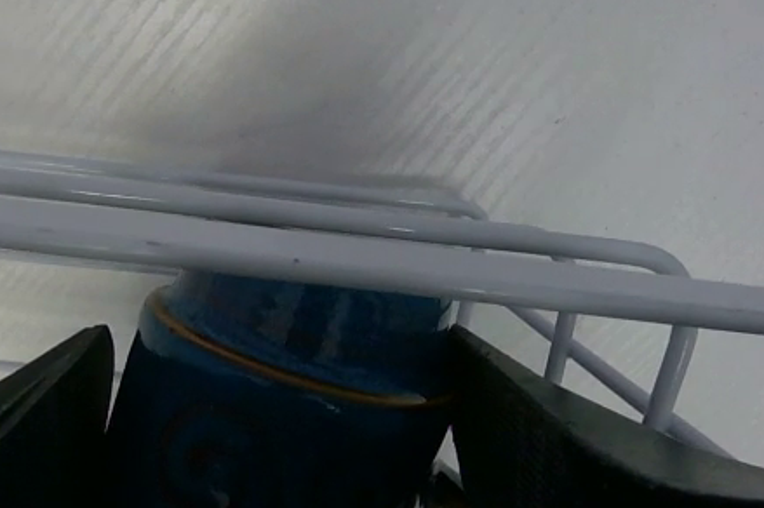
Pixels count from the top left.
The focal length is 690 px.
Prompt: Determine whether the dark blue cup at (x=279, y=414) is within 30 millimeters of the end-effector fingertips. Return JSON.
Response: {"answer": false}

